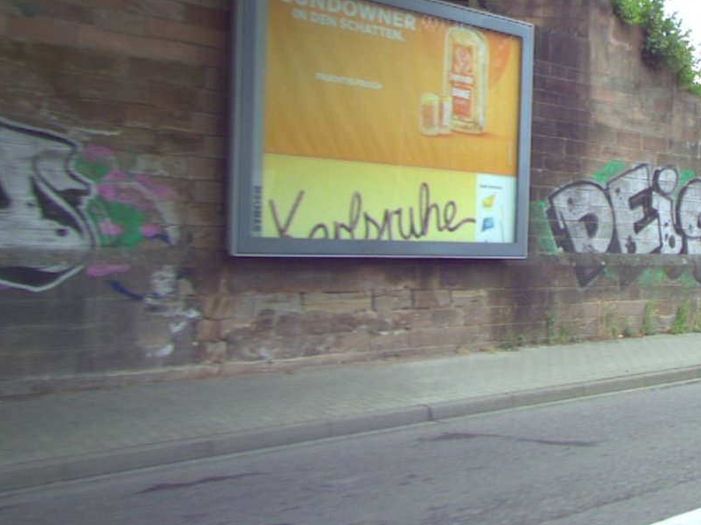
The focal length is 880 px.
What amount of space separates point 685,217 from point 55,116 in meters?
9.19

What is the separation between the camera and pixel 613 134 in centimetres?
1192

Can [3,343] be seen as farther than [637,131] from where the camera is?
No

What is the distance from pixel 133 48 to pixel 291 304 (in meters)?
2.81

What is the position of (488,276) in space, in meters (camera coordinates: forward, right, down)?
(10.65, 1.71, 0.16)

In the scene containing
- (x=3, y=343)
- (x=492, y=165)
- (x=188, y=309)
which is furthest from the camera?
(x=492, y=165)

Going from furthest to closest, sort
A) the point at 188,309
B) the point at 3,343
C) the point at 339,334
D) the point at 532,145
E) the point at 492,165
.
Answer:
1. the point at 532,145
2. the point at 492,165
3. the point at 339,334
4. the point at 188,309
5. the point at 3,343

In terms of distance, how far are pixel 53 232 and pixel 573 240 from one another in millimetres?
6601

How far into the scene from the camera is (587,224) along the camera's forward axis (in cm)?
1171

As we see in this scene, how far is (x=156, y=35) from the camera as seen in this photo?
8.38 metres

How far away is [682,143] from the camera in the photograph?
12803mm

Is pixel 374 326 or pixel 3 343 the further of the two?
pixel 374 326

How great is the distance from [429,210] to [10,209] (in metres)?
4.27

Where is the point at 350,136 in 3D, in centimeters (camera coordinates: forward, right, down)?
(923, 2, -126)

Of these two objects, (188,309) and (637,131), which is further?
(637,131)

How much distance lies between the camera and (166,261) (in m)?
8.45

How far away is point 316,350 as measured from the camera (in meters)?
9.34

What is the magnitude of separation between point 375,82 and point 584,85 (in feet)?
12.0

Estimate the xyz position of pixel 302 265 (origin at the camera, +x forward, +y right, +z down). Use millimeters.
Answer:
(9199, -472, 31)

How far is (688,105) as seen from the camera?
42.1ft

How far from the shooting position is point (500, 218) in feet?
34.4

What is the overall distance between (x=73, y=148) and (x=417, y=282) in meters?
3.93

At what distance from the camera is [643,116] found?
1224 centimetres
